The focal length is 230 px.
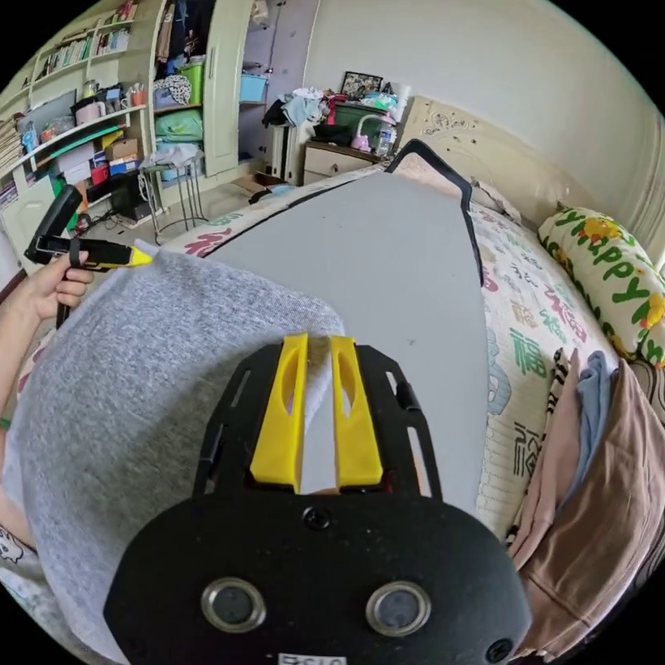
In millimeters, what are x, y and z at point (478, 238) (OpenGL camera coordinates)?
(503, 325, -664)

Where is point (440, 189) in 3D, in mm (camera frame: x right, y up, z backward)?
(630, 827, -1096)

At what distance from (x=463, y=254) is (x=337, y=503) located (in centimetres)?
60.6

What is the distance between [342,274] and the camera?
31.8 centimetres

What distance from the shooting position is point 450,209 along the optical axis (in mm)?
802

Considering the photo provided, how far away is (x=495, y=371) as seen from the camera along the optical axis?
0.280 meters

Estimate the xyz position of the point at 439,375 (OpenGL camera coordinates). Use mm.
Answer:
(122, -48, -240)

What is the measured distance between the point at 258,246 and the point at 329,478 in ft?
1.084

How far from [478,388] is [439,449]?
10.2 cm

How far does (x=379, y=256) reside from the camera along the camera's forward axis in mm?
374

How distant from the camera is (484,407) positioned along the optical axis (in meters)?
0.224

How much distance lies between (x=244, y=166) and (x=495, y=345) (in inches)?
104.01

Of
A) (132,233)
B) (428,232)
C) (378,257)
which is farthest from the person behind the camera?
(132,233)

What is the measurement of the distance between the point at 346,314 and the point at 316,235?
0.636 feet

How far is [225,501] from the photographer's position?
0.143 ft

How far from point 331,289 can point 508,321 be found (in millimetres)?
356

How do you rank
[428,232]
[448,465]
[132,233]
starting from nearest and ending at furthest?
[448,465]
[428,232]
[132,233]

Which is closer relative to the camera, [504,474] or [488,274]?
[504,474]

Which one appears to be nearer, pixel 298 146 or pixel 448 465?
pixel 448 465

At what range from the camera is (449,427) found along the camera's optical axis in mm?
202

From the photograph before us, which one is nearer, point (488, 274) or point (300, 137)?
point (488, 274)

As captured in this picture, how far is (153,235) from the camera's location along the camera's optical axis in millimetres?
1178

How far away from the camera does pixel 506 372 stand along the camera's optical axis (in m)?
0.285
